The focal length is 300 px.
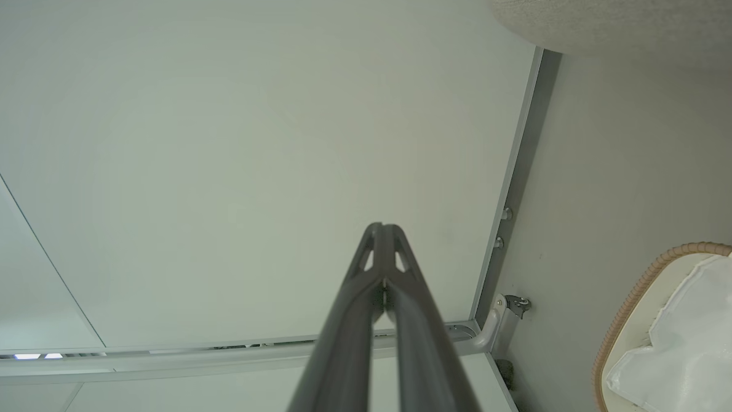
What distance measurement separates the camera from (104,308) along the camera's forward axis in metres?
0.783

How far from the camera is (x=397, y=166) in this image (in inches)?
26.79

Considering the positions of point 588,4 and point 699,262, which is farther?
point 699,262

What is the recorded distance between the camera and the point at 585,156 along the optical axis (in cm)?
55.6

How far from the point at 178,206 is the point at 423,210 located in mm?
560

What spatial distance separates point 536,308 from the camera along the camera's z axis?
0.713 m

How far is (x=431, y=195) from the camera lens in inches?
28.28

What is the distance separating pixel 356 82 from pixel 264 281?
0.540m

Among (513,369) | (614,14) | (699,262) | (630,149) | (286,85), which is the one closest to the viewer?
(614,14)

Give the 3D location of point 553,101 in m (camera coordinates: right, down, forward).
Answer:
(0.411, -0.229, 0.639)

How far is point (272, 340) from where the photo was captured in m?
0.881

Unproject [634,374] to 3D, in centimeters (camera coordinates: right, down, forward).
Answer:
(33.6, 21.2, 35.3)

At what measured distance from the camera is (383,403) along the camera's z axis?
2.297 feet

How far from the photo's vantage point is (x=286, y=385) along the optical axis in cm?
74.5

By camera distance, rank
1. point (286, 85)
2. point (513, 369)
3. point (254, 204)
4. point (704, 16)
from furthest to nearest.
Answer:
point (513, 369), point (254, 204), point (286, 85), point (704, 16)

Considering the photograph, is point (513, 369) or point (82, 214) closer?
point (82, 214)

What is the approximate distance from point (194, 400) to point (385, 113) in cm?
79.3

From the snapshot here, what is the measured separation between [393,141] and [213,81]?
14.61 inches

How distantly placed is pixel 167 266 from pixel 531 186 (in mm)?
914

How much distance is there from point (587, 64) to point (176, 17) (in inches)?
29.47

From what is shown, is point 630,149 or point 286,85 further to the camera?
point 286,85

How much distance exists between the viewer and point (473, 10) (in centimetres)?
54.2

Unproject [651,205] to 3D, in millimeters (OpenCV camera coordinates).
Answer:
(429, -1, 429)
